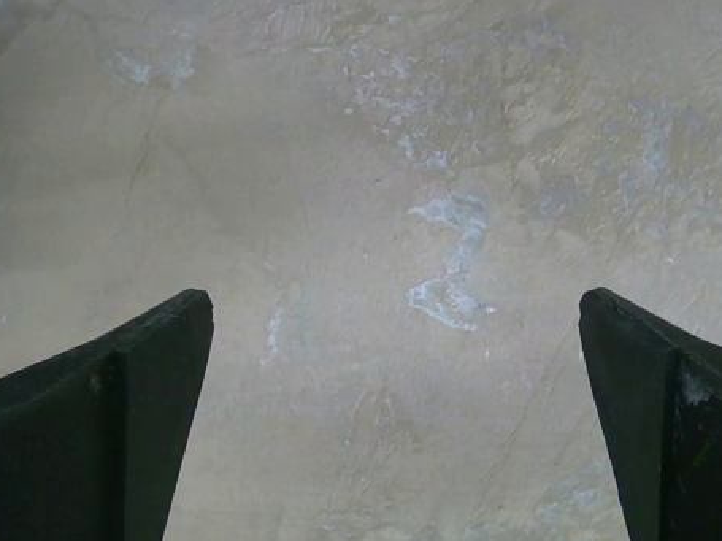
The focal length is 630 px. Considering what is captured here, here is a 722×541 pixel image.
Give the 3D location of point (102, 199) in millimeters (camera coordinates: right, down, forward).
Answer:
(-122, -34, 300)

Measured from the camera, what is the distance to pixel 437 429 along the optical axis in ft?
0.93

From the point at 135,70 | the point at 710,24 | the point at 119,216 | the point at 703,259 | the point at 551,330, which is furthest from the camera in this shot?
the point at 119,216

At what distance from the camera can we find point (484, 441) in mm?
280

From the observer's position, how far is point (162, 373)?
12.4 cm

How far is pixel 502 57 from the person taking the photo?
0.23m

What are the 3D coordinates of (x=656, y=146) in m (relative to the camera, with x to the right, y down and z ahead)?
(0.113, -0.047, 0.228)

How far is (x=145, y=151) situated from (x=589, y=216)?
0.648 feet

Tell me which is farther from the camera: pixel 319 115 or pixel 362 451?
pixel 362 451

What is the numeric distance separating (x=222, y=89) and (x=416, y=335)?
13.6 centimetres

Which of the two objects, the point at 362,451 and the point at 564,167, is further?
the point at 362,451

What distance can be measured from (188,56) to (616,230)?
0.20 m

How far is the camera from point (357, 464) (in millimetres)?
300

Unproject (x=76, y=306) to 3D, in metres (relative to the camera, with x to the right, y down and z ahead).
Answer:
(-0.141, 0.018, 0.320)

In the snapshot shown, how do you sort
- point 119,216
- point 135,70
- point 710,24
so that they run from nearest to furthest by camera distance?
point 710,24 → point 135,70 → point 119,216

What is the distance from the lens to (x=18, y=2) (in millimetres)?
285

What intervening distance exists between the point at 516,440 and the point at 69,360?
216 mm

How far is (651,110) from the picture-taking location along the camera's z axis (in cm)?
22.5

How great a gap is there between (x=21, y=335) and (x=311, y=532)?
180 millimetres

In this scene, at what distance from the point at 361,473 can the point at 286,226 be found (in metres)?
0.12

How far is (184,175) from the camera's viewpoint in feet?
0.94

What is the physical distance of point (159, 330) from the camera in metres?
0.12

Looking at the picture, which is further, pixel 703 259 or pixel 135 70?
pixel 135 70
